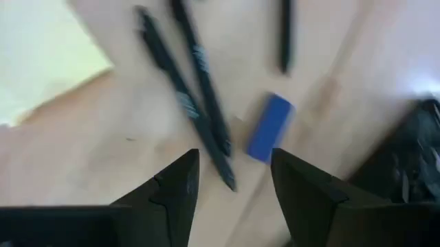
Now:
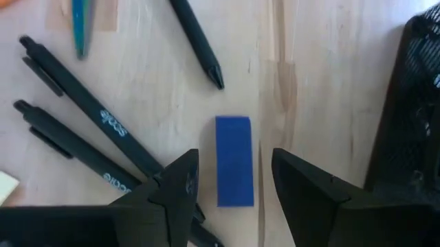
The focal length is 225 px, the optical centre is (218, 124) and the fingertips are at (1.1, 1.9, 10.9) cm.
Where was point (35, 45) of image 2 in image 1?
out of view
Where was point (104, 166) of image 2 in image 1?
[182, 88]
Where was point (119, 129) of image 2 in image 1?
[202, 64]
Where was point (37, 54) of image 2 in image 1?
out of view
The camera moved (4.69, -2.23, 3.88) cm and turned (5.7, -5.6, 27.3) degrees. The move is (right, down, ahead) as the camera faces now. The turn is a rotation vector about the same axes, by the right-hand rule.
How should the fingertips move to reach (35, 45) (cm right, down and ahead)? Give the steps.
Same point in image 1: out of view, so can't triangulate
Depth by eye ≈ 12.3 cm
Right of the camera ≈ -10.2 cm
Down from the camera ≈ -4.4 cm
From the fingertips = (right, down, depth) − fingertips = (-10.2, -4.4, 12.3) − (1.1, 1.9, 10.9) = (-11.3, -6.3, 1.4) cm
Is that point where the fingertips would close? no
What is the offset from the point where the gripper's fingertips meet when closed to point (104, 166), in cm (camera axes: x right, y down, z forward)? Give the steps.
Same point in image 1: (182, 88)
Lens distortion: small
Corrected for the turn = (182, 88) rotated by (-5.7, 5.6, -27.3) degrees = (197, 125)
Disparity in x = 197 − 104 = 93 px
Pixels from centre = 197 − 218 = -21 px
Depth = (focal length × move right − pixels from centre × move ahead) ÷ disparity = (225 × 4.69 − (-21) × 3.88) ÷ 93 = (1055.25 − (-81.48)) ÷ 93 = 1136.73 ÷ 93 = 12.2 cm
Right of the camera = (x − centre x) × depth ÷ focal length = (104 − 218) × 12.2 ÷ 225 = -6.2 cm
Down from the camera = (y − centre y) × depth ÷ focal length = (166 − 124) × 12.2 ÷ 225 = 2.3 cm
From the fingertips = (right, down, depth) − fingertips = (-6.2, 2.3, 12.2) − (1.1, 1.9, 10.9) = (-7.3, 0.4, 1.3) cm
Is that point where the fingertips would close? no
